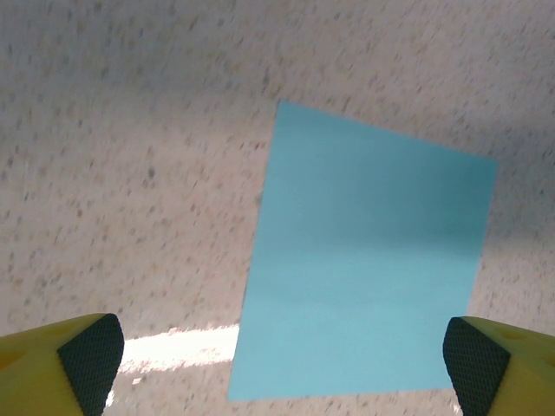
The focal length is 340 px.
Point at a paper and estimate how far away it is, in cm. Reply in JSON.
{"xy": [373, 220], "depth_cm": 23.5}
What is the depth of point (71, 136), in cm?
16.9
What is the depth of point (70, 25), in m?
0.164
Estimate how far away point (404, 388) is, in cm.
26.1
